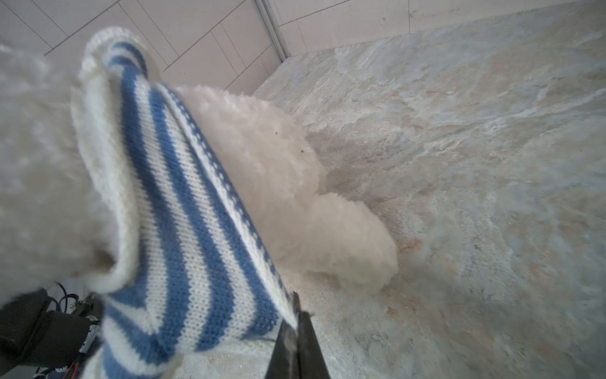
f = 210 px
Say how much deeper the point at x=422, y=163 sits than the point at x=240, y=304.
Answer: ~6.5 in
depth check: the point at x=484, y=323 beyond the point at x=215, y=177?
Answer: yep
The point at x=172, y=218 is how far from the camera?
Answer: ~3.2 in
The point at x=399, y=280 — depth?
Answer: ~7.6 in
From this vantage point, how far off is the point at x=306, y=347?
Answer: ~2.8 in
Distance from the point at x=422, y=163 to the point at x=306, y=347?
Answer: ~9.7 in
What's the straight distance from the point at x=484, y=323 over to the point at x=215, y=177?
Answer: ~8.1 in
